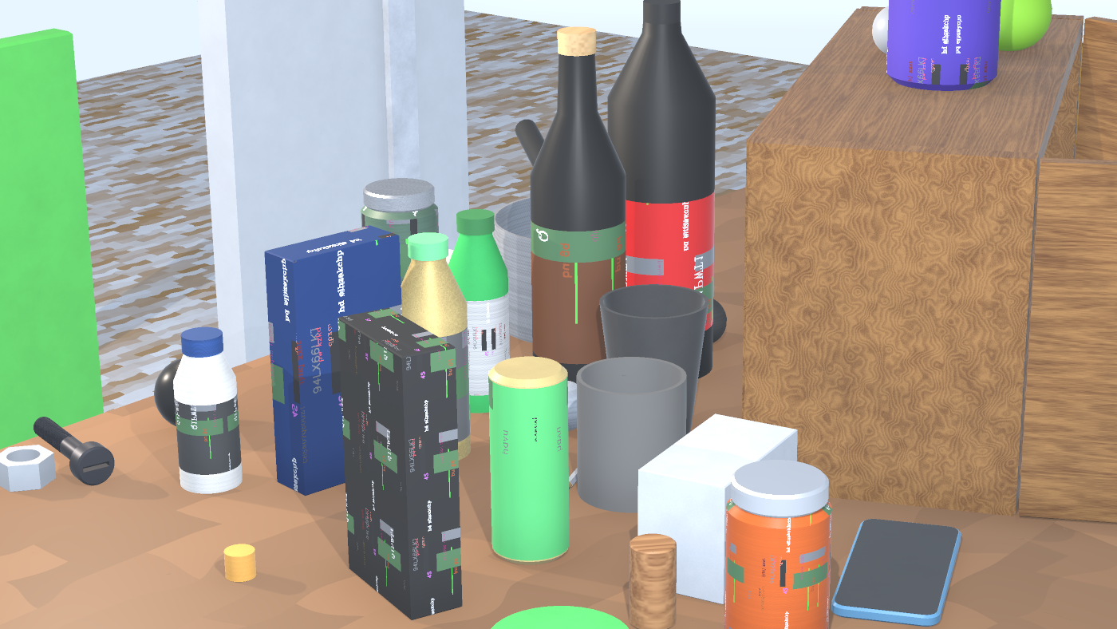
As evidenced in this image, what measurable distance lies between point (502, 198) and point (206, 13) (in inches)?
73.30

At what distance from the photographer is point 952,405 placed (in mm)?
1551

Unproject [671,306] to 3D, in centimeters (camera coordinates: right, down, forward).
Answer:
(8.9, -0.6, 173.6)

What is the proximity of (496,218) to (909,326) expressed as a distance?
53.0 centimetres

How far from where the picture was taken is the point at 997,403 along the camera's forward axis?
154.2 centimetres

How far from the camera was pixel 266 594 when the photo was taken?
1.458 metres

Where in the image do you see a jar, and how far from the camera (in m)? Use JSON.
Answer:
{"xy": [778, 547], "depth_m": 1.338}

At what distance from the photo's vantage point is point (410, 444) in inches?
54.39

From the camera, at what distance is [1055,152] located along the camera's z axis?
6.477ft

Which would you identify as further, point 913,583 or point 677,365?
point 677,365

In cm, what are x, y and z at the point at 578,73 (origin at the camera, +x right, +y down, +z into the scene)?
(1.6, -18.6, 170.4)

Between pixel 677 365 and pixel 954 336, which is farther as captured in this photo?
pixel 677 365

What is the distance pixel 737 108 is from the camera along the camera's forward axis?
6.458 m

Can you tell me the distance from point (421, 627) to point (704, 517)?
195 mm

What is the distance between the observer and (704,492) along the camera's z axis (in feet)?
4.651

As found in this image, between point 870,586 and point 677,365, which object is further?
point 677,365

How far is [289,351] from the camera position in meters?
1.583

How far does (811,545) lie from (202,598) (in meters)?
0.407
